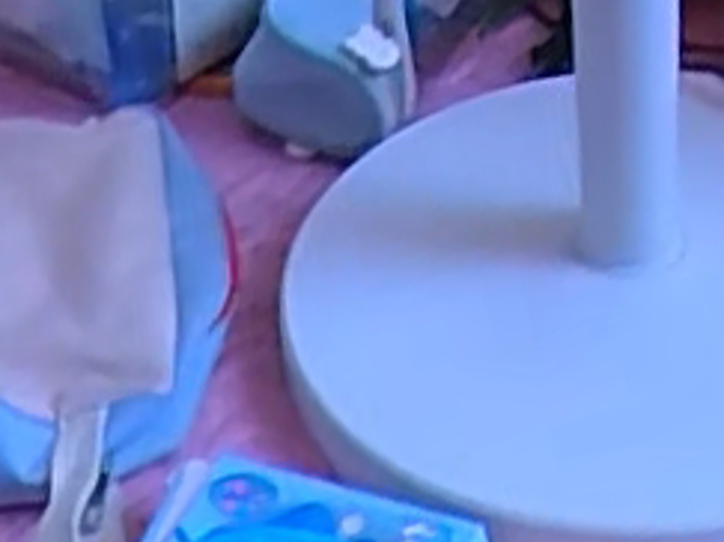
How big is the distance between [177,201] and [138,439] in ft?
0.40

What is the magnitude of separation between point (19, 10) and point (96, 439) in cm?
34.1

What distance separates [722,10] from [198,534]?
1.399 feet

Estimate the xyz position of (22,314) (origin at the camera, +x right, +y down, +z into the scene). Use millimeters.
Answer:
(-136, 17, 677)

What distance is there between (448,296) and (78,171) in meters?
0.17

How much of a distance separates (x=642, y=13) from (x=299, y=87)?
0.23 meters

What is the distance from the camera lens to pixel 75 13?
85.0 cm

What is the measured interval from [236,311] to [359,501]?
0.482 feet

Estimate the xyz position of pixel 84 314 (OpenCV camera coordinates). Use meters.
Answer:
(-0.109, 0.017, 0.664)

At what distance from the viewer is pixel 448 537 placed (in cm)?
56.5

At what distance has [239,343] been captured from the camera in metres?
0.70

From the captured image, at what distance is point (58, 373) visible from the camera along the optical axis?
0.66 meters

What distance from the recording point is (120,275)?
0.67 m

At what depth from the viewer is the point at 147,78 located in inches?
34.09

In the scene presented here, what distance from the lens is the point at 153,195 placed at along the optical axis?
2.348 ft

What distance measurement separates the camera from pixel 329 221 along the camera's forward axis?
2.411 feet

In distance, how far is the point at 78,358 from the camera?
0.66 metres

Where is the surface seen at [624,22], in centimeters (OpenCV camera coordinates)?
(9.6, -9.1, 60.9)
